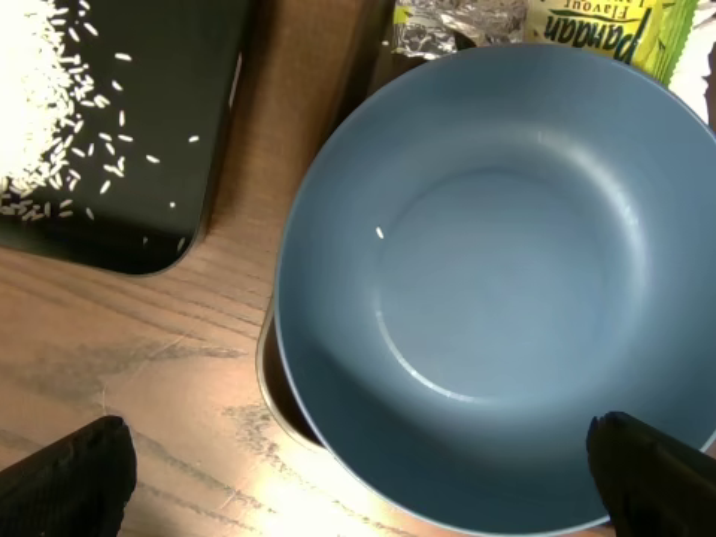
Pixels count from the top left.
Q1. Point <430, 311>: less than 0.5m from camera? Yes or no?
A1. yes

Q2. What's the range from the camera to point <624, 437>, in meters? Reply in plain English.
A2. Somewhere near 0.081m.

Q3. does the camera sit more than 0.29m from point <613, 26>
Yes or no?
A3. no

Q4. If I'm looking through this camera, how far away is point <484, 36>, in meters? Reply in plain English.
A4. Close to 0.228m.

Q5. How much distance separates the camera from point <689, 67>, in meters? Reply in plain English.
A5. 0.216m.

